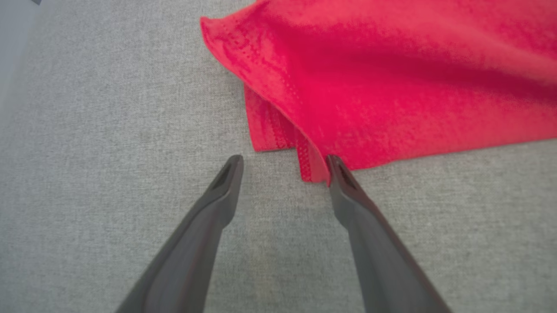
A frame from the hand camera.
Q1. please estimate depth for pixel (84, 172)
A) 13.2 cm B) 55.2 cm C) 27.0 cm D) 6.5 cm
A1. A

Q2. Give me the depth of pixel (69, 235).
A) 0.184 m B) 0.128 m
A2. B

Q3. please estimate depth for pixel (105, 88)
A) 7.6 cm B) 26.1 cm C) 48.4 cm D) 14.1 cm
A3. D

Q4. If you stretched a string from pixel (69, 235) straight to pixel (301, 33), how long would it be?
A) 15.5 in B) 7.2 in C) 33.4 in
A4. B

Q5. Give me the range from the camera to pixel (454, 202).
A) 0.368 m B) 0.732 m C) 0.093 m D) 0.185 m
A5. C

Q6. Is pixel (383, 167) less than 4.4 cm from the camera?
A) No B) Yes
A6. A

